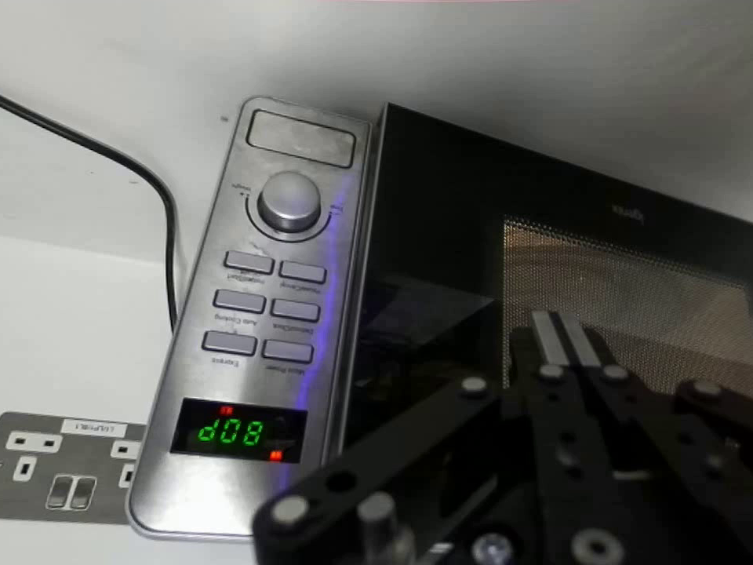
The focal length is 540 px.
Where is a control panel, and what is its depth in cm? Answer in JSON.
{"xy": [212, 498], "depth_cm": 23.0}
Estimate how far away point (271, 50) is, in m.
0.310
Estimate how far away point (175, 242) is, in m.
0.524
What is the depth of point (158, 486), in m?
0.225
